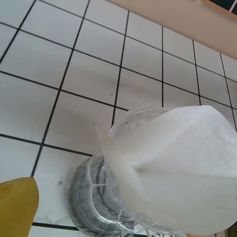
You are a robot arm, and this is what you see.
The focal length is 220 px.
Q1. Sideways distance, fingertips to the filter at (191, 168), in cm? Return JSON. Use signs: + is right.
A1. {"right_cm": 4}

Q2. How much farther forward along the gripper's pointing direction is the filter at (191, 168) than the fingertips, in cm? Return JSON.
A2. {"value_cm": 5}

